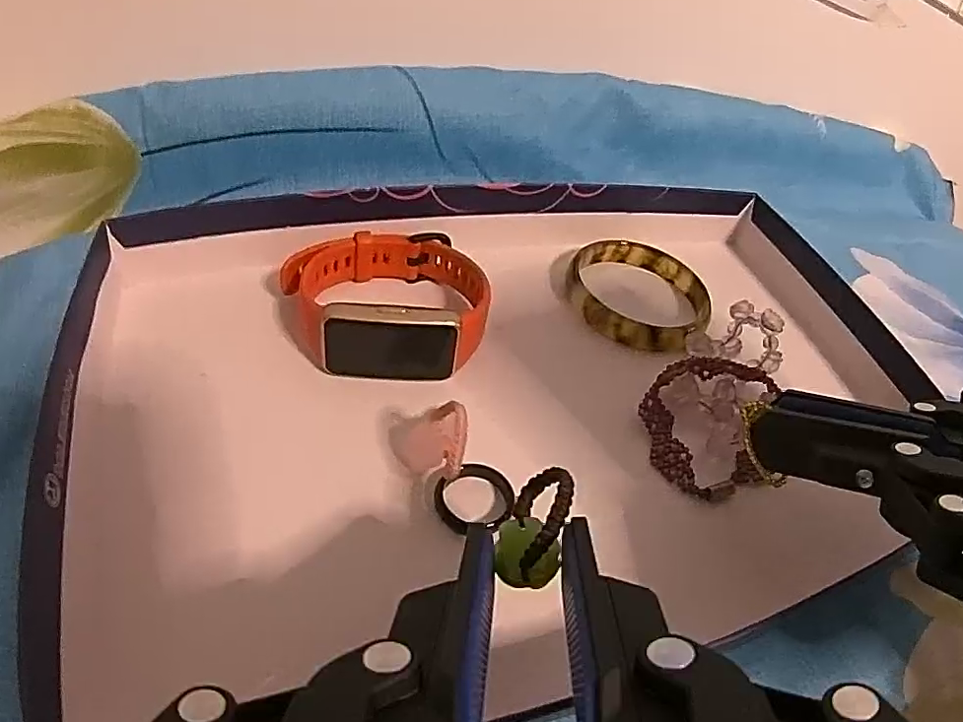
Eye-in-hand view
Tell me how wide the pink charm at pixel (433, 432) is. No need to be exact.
roughly 1 inch

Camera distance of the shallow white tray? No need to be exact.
roughly 5 inches

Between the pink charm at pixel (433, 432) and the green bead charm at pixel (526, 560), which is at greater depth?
the pink charm

